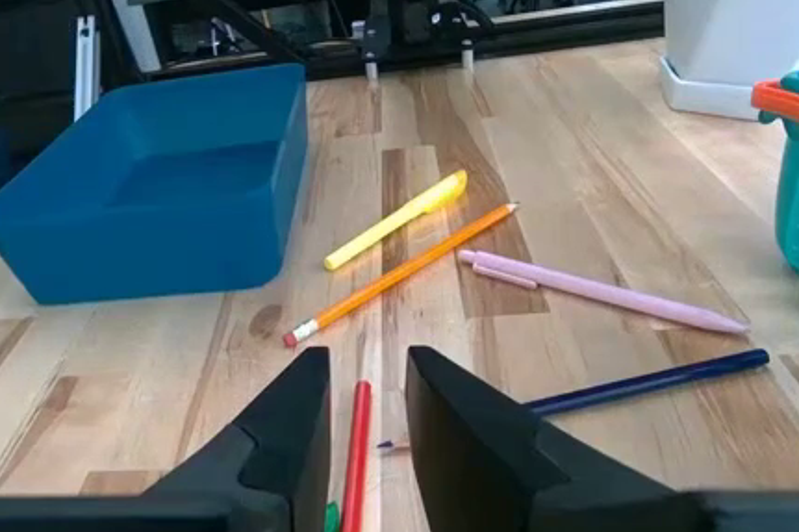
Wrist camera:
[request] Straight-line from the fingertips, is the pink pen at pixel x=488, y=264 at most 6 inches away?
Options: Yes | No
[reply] No
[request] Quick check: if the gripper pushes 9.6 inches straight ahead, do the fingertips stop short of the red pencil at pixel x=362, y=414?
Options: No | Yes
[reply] No
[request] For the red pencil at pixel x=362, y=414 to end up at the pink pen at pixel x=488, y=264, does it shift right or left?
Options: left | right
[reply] right
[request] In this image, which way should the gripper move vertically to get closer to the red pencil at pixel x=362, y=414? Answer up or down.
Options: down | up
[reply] down
